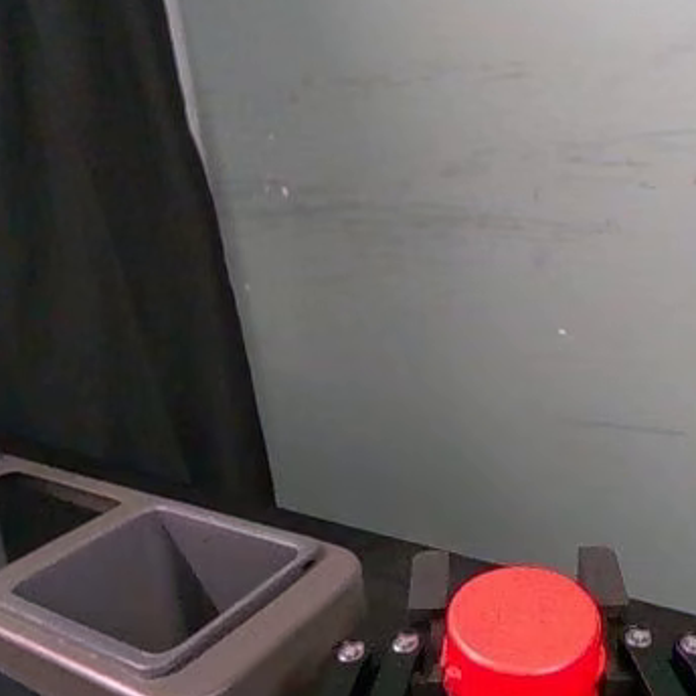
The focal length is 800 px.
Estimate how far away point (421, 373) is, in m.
0.851
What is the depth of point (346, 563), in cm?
19.5
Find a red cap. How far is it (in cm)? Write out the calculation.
Location: (523, 638)
Edge pixels: (444, 654), (603, 654)
Apparent span = 603 - 444 = 159 px
Actual span ≈ 2.5 cm
Depth = focal length · actual span / apparent span = 800 · 2.5 / 159 = 12.6 cm
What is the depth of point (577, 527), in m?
0.801
